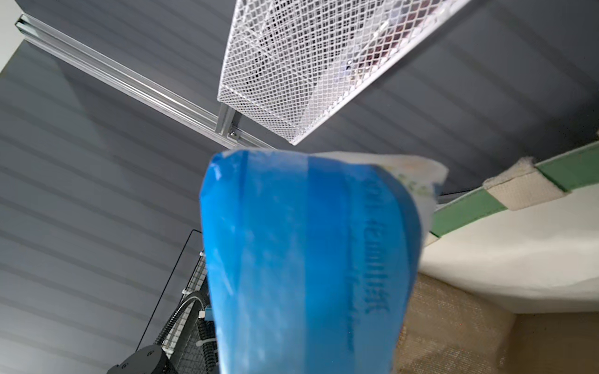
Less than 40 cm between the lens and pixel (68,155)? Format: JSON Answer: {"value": false}
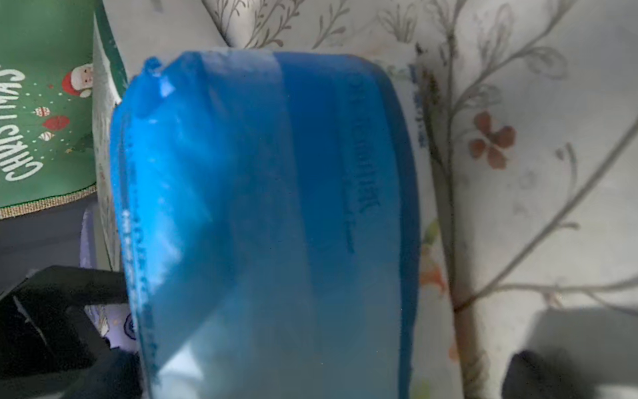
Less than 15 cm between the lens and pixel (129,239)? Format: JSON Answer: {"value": true}
